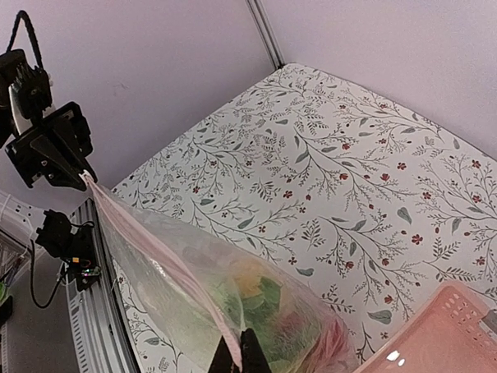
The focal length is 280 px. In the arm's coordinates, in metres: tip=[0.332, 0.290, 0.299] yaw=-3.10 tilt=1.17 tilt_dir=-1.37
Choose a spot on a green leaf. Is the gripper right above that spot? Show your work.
Green leaf: at (383, 316)
Spot straight below the gripper: (323, 369)
Error right in the picture ≈ 0.089 m
Error up in the picture ≈ 0.054 m
Picture right, in the arm's axes = (cos(yaw), sin(yaw)) = (cos(-3.10), sin(-3.10)) = (-0.999, -0.042)
Picture up, in the arm's axes = (-sin(yaw), cos(yaw)) = (0.042, -0.999)
Move = error right * picture right + error up * picture up = 0.089 * (-0.999, -0.042) + 0.054 * (0.042, -0.999) = (-0.087, -0.058) m
Goal = tip + move = (0.332, 0.290) + (-0.087, -0.058) = (0.245, 0.232) m
Distance to move = sqrt((-0.087)^2 + (-0.058)^2) = 0.105 m
Lined up (within 0.02 m)? 0.105 >= 0.02, so no
